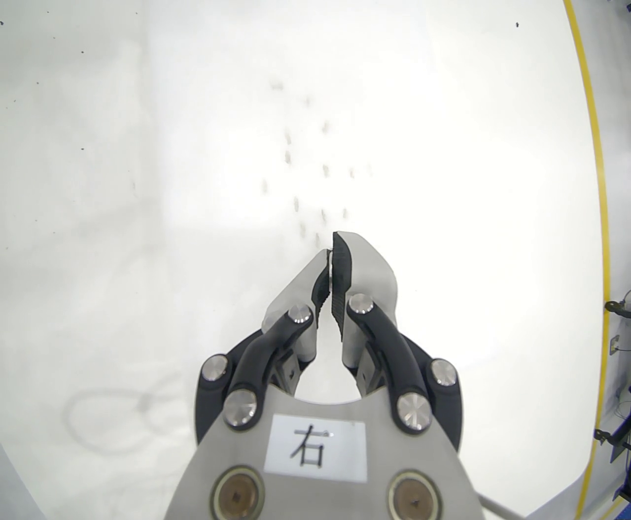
Prompt: how far is point 178,321 from point 159,427 in real life
Response: Best guess: 8.2 cm.

Prompt: Which is further into the scene, point 273,75 or point 560,224?
Response: point 560,224

Prompt: How far away does point 159,427 sit from the point where this was shot?
Response: Looks like 15.7 cm.

Prompt: How far is point 236,113 from me, looking through this camera?
Response: I'd say 15.8 cm.

Prompt: What's the distance to point 178,321 from the camera position?
Response: 15.6 cm.

Prompt: Tell me which of point 488,214 and point 148,133 is more distant from the lens.
Response: That's point 488,214.

Prompt: How far would I have to move to get from point 148,133 to point 560,224 in a straight line?
Response: Approximately 36.5 cm.

